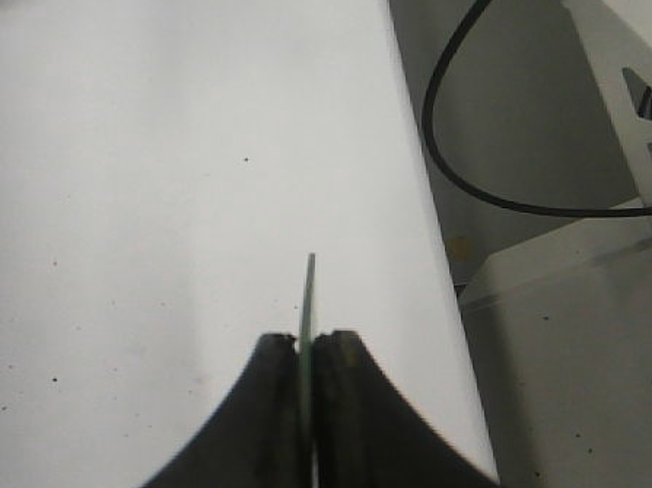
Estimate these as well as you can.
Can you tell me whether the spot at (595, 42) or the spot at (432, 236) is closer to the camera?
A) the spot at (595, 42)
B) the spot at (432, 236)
B
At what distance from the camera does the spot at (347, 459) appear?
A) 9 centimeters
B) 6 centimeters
A
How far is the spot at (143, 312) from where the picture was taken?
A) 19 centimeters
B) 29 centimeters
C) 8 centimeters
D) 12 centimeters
B
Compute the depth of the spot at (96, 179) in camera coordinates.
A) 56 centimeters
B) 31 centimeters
B
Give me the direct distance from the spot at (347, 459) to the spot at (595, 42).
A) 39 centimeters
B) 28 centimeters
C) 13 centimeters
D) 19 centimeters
A
